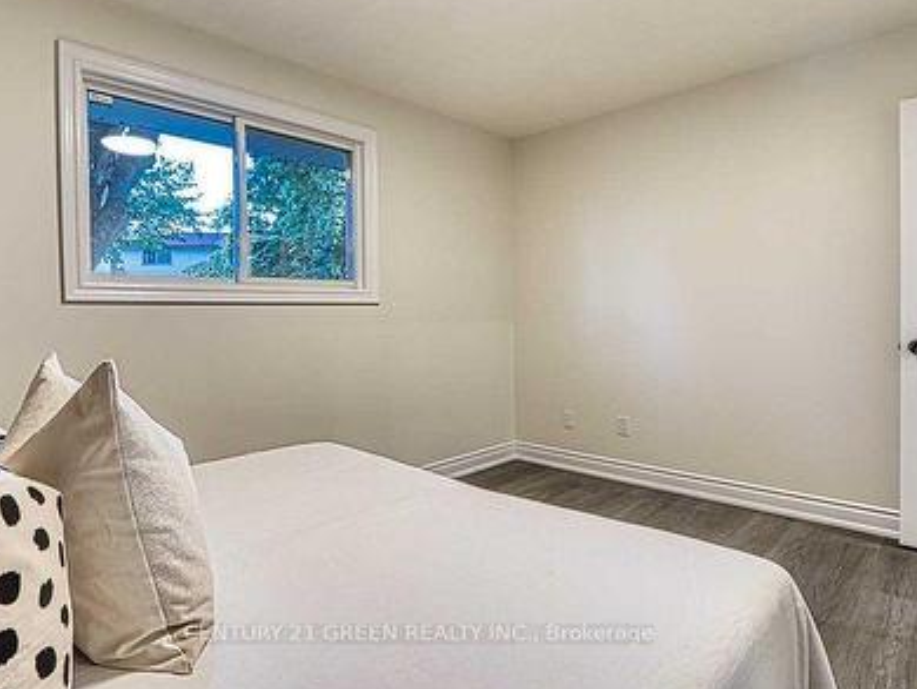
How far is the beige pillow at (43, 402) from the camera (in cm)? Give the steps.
Edges: (70, 375), (0, 459)
Physical size: about 22.3 cm
Size in pixels = sqrt((70 - 0)^2 + (459 - 375)^2) = 109 px
Focal length: about 560 px
Depth = focal length * physical size / size in pixels = 560 * 22.3 / 109 = 114.6 cm
